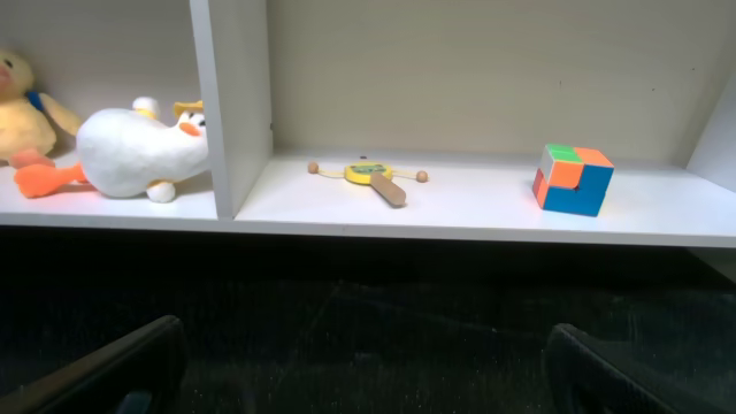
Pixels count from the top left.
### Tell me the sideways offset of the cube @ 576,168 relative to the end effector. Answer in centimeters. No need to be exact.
Roughly 18 cm to the right.

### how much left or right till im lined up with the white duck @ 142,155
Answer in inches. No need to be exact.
It comes to 7 in to the left.

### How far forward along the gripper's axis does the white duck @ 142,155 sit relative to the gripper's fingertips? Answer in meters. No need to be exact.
Around 0.21 m forward.

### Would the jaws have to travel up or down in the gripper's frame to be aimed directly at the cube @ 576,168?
Move down.

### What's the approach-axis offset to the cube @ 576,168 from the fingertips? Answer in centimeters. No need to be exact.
Roughly 24 cm.

